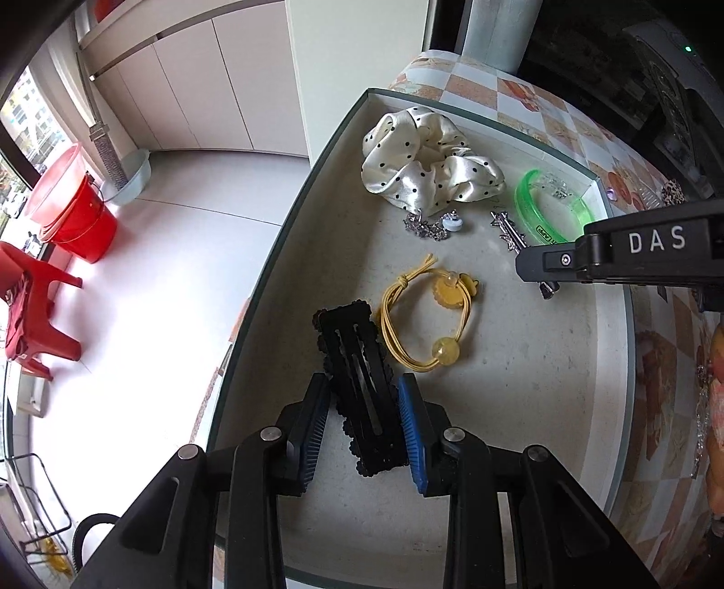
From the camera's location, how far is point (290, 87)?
1.843 ft

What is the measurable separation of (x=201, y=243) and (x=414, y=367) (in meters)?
0.94

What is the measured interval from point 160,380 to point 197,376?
0.15 metres

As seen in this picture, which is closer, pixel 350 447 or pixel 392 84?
pixel 350 447

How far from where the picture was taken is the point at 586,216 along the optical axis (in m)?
0.17

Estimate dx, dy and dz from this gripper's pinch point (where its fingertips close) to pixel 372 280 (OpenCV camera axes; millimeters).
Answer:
(4, -50, 15)

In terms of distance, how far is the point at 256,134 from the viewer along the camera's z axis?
0.76m

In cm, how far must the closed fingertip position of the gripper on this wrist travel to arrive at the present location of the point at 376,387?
1.1

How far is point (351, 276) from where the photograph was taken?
5.73 inches

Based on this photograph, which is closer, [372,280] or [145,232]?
[372,280]

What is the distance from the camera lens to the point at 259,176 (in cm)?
88.7

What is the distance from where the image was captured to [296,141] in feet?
2.53

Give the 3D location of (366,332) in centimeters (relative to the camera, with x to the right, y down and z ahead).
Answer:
(0.0, 1.0, 12.7)

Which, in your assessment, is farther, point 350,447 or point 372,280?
point 372,280

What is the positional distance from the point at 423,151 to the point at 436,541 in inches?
8.74

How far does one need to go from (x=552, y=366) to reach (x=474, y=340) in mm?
56

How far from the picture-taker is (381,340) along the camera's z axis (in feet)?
0.43

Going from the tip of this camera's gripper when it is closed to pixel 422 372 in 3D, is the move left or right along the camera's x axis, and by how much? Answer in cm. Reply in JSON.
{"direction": "right", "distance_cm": 2.6}

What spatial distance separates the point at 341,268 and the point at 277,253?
0.04 m

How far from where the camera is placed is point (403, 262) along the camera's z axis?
0.15m

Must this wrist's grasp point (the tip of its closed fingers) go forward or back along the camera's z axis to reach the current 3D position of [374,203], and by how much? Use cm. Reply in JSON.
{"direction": "forward", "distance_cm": 3.1}

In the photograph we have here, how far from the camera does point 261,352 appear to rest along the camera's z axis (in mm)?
119

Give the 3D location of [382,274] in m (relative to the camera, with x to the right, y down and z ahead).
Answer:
(0.009, -0.019, 0.147)

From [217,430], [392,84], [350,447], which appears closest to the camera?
[217,430]

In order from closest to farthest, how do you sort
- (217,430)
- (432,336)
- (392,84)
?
1. (217,430)
2. (432,336)
3. (392,84)

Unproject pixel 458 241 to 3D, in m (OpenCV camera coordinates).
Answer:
(0.055, -0.040, 0.156)

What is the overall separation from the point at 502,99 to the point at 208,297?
0.86 meters
